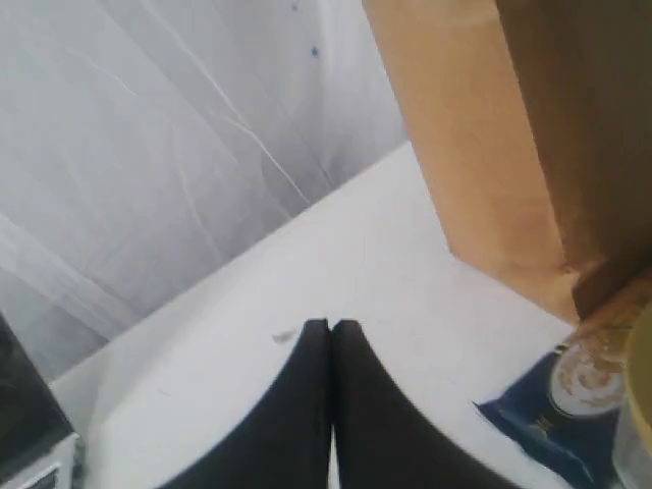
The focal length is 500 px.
The left/right gap between the gripper fingers and the bag seen at (524, 96) measures 9.8 centimetres to the right.
The fingertips would draw even with the bag seen at (524, 96) after a forward move of 15.8 centimetres.
In the wrist camera frame, the gripper points at the bag seen at (524, 96) by going up.
